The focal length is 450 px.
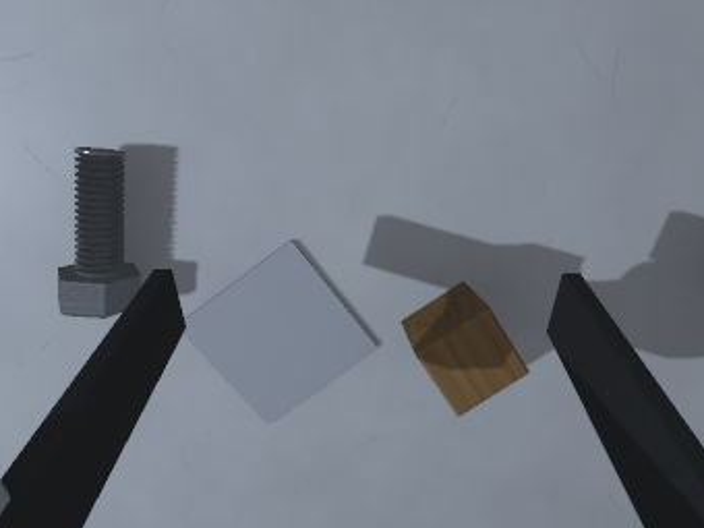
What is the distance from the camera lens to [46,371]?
0.623 ft

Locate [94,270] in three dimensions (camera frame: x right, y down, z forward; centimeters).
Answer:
(-9.0, 0.1, 15.9)

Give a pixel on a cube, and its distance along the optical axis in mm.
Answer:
[462,348], 166 mm

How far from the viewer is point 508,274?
193 mm

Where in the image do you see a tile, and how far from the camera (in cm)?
(278, 332), 19.0 cm

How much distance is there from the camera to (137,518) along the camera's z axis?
0.701 feet

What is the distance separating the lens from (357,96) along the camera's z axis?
0.167 meters

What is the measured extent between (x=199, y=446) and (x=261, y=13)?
0.589 feet

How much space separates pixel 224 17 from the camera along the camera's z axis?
6.13 inches

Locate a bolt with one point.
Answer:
(98, 239)

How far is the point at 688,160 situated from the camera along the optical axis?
18.4 cm

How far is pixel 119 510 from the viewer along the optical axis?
0.694 ft

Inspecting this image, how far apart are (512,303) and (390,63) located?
0.371 feet

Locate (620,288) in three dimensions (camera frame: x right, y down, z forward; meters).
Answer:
(0.119, 0.010, 0.199)

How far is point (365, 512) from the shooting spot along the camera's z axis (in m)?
0.223
